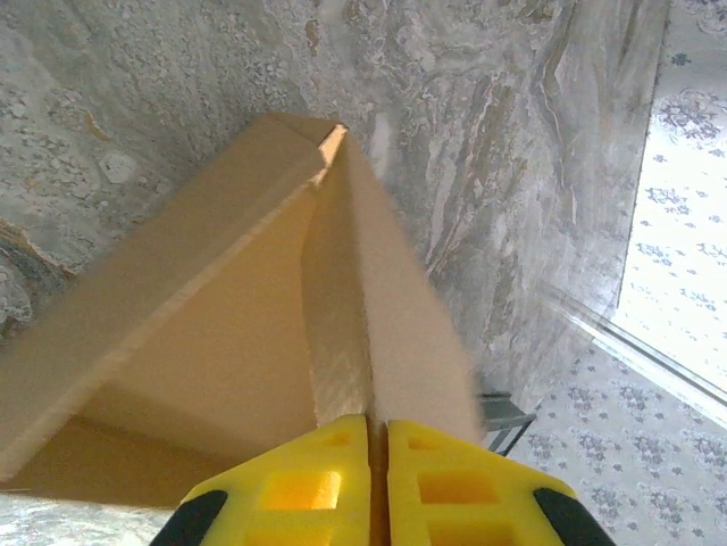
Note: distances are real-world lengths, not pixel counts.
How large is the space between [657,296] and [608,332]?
210 millimetres

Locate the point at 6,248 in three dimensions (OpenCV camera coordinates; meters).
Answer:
(-0.112, -0.008, 0.136)

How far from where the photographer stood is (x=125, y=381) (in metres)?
0.187

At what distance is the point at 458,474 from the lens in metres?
0.070

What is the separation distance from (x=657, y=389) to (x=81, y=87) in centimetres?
92.5

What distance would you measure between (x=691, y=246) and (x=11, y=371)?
61.3 centimetres

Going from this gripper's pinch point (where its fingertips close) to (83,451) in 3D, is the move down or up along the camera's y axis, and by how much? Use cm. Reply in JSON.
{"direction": "down", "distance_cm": 3.4}

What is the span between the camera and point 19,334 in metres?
0.151

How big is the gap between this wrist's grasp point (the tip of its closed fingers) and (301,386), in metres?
0.178

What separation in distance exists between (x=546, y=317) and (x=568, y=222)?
0.499 feet

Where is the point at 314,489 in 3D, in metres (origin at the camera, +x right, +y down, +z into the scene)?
(-0.009, 0.035, 0.072)

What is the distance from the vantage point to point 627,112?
1.222 ft

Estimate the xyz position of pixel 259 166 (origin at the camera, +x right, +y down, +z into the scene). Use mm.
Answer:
(-35, -34, 143)

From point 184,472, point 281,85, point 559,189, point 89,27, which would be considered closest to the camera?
point 89,27

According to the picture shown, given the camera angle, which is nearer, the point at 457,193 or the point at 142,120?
the point at 142,120

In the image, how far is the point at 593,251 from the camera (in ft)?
1.677

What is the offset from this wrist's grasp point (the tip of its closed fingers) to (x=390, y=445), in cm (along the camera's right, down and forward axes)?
(0.2, -0.6, -1.7)

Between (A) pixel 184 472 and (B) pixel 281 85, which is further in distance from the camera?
(A) pixel 184 472

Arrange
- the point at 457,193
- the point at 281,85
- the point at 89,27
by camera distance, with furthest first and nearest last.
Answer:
the point at 457,193 → the point at 281,85 → the point at 89,27

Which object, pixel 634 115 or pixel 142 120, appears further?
pixel 634 115

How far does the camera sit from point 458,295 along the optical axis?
0.348 meters

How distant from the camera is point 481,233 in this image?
0.320m

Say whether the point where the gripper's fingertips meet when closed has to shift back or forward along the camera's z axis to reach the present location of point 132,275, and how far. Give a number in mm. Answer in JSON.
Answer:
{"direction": "forward", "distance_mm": 45}

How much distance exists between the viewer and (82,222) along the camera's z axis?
0.478 feet

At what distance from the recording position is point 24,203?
0.133 meters

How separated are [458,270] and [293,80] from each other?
198mm

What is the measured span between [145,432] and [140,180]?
12.2 centimetres
